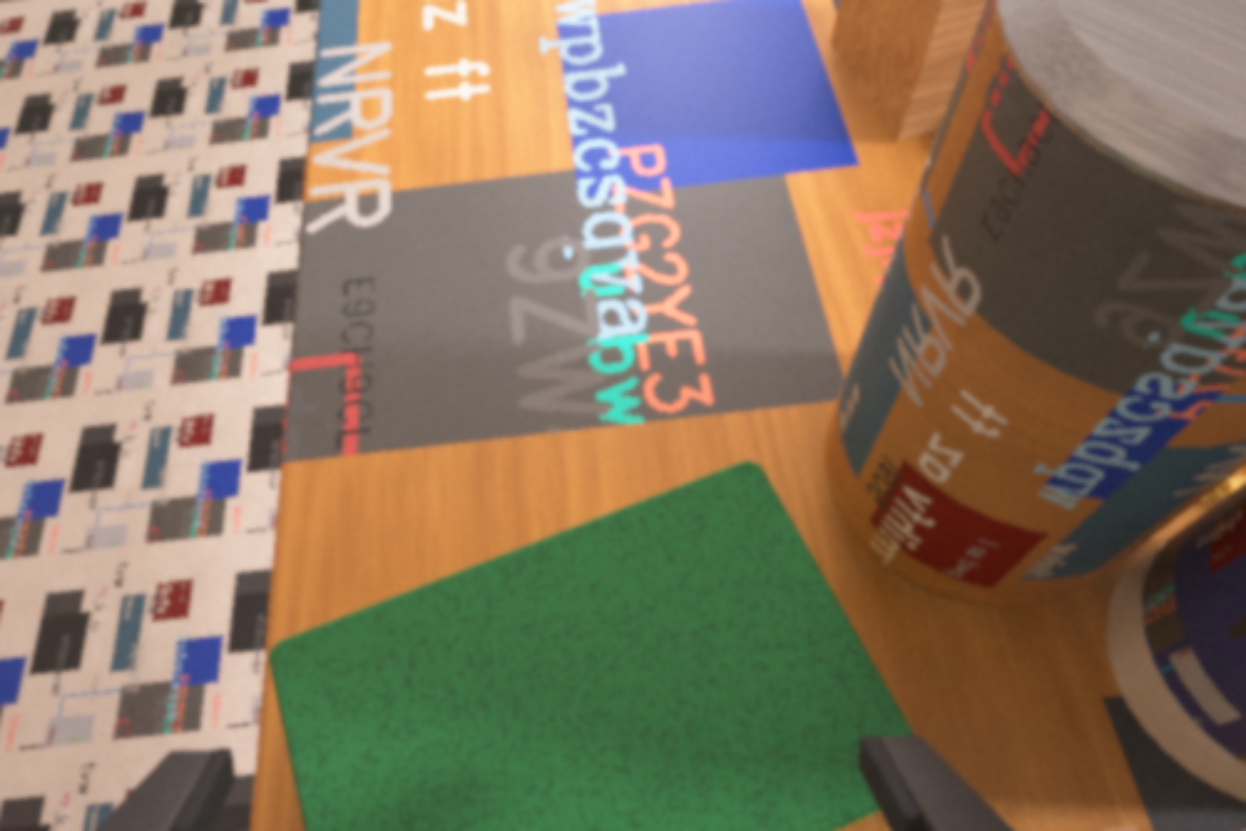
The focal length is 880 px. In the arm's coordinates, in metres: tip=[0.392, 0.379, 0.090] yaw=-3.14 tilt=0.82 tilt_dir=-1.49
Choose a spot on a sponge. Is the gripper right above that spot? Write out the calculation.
Sponge: at (573, 740)
Where the gripper would land if it went straight down: (565, 788)
Offset right in the picture ≈ 0.002 m
Offset up in the picture ≈ 0.008 m
Picture right, in the arm's axes = (cos(yaw), sin(yaw)) = (cos(-3.14), sin(-3.14)) = (-1.000, -0.002)
Picture up, in the arm's axes = (-sin(yaw), cos(yaw)) = (0.002, -1.000)
Move = offset right · picture right + offset up · picture up = 0.002 · (-1.000, -0.002) + 0.008 · (0.002, -1.000) = (-0.002, -0.008) m
Target = tip + move = (0.392, 0.379) + (-0.002, -0.008) = (0.390, 0.371) m
Distance to move = √((-0.002)² + (-0.008)²) = 0.008 m
Lined up (within 0.02 m)? 0.008 < 0.02, so yes
